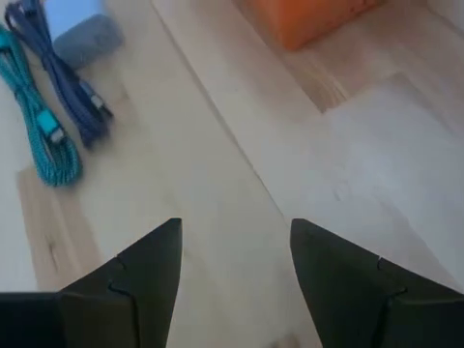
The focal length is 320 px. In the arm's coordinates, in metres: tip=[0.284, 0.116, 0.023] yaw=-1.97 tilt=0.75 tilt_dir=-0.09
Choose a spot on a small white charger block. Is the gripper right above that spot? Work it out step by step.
Small white charger block: at (81, 23)
Going straight down, the gripper lands at: (252, 243)
Offset right in the picture ≈ -0.095 m
Offset up in the picture ≈ 0.132 m
Picture right, in the arm's axes = (cos(yaw), sin(yaw)) = (cos(-1.97), sin(-1.97)) = (-0.389, -0.921)
Picture up, in the arm's axes = (-sin(yaw), cos(yaw)) = (0.921, -0.389)
Move = offset right × picture right + offset up × picture up = -0.095 × (-0.389, -0.921) + 0.132 × (0.921, -0.389) = (0.159, 0.036) m
Goal = tip + move = (0.284, 0.116) + (0.159, 0.036) = (0.443, 0.152) m
Length of the move = √(0.159² + 0.036²) = 0.163 m
Lined up (within 0.02 m)? 0.163 ≥ 0.02, so no
